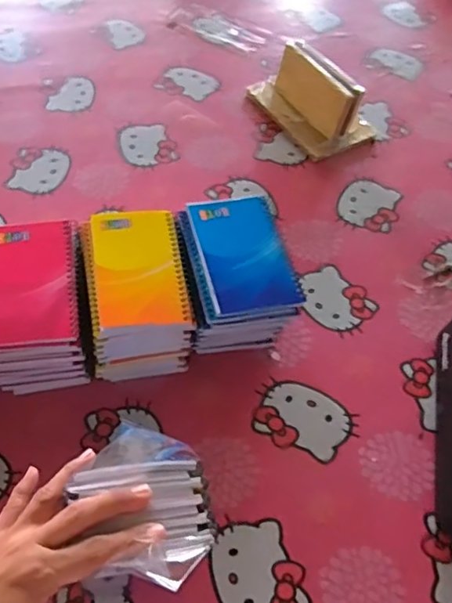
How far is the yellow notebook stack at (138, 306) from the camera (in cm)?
55.4
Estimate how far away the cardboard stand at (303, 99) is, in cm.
74.4
